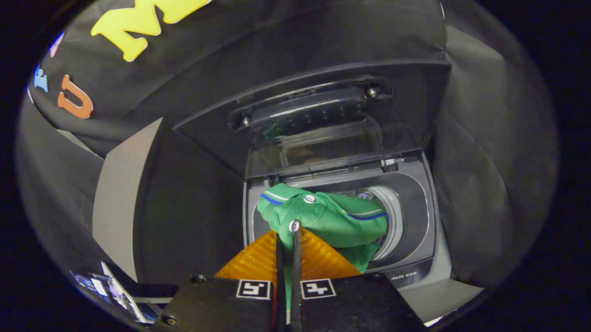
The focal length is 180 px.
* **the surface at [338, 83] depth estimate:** 175 mm
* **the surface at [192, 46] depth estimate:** 345 mm
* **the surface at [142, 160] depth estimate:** 199 mm
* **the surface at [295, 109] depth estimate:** 201 mm
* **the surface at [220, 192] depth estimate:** 360 mm
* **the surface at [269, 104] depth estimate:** 204 mm
